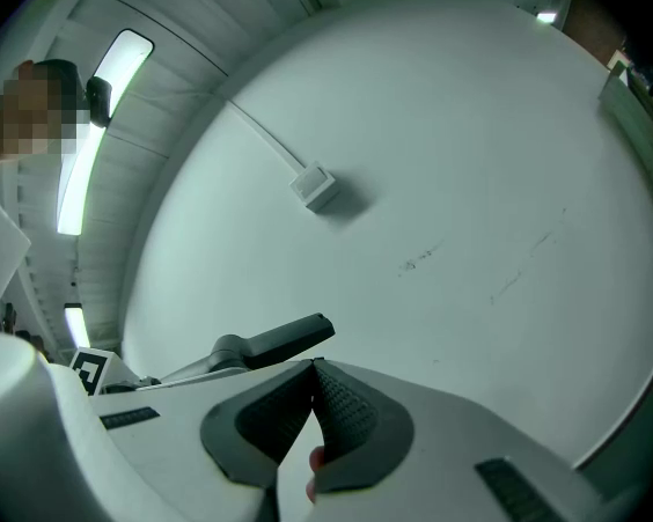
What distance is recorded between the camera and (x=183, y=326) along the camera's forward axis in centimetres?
63.9

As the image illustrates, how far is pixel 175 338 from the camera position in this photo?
67.6 centimetres

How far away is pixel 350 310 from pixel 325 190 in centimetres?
26.9

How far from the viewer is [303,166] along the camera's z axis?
441 millimetres

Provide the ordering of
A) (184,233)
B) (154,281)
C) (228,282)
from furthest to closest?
(154,281)
(184,233)
(228,282)

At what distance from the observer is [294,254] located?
43.4 centimetres

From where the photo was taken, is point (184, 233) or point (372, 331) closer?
point (372, 331)

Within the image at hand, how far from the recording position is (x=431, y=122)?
1.078 ft

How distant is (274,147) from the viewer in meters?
0.484

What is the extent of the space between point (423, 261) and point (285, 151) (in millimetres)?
474

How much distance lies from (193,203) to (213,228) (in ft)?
0.807

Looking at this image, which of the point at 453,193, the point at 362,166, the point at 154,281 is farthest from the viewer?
the point at 154,281

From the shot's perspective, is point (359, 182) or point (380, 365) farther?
point (359, 182)

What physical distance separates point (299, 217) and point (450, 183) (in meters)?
0.357

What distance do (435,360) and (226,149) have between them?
38.28 inches

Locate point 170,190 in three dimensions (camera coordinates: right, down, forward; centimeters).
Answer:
(-94.2, -44.6, 80.2)

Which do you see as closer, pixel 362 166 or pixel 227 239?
pixel 362 166

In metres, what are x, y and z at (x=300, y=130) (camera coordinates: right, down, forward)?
(-0.074, -0.399, 0.460)

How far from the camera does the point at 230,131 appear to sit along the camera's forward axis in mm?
603

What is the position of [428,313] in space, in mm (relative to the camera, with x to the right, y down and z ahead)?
(205, 102, 314)

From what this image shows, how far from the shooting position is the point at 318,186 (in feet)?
1.210

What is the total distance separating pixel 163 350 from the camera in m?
0.751

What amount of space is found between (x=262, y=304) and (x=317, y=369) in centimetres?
41.4
